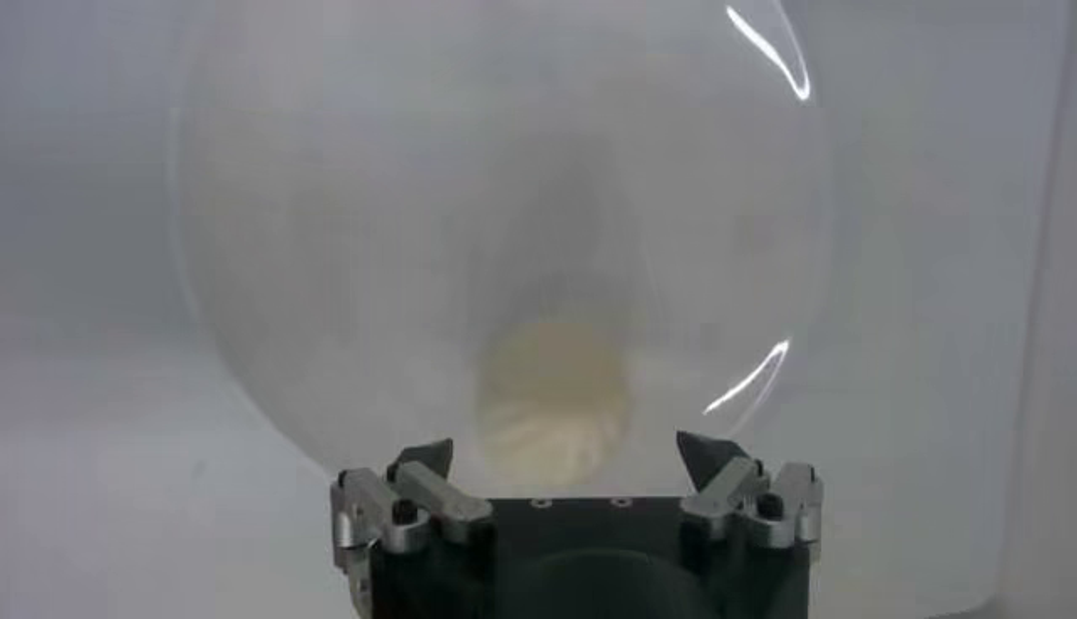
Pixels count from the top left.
Input: open gripper how much for the bun at (x=552, y=404)? A rough figure will do.
Output: 8cm
